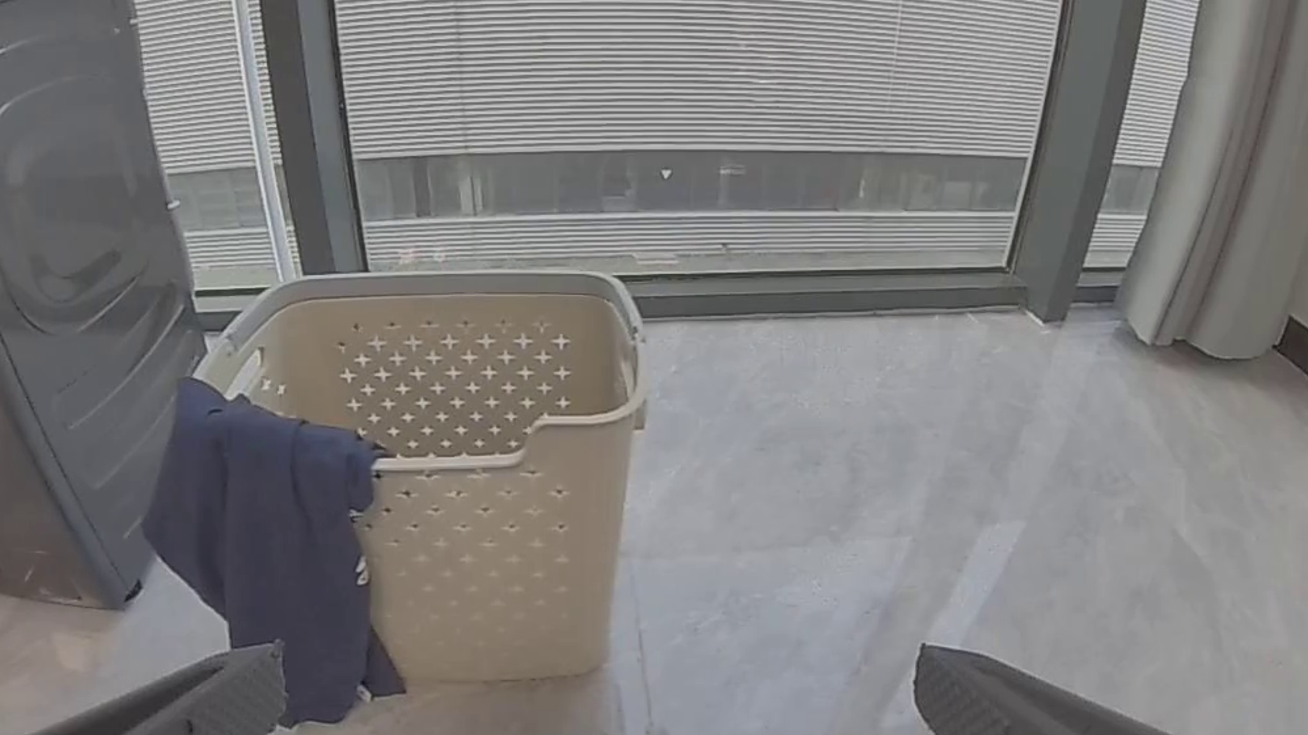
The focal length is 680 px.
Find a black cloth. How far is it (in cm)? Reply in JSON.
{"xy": [253, 498], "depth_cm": 46.6}
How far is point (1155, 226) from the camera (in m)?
1.13
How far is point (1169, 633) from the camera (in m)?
0.62
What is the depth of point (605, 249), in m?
1.36
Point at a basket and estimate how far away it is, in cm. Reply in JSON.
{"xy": [496, 387], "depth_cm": 74.9}
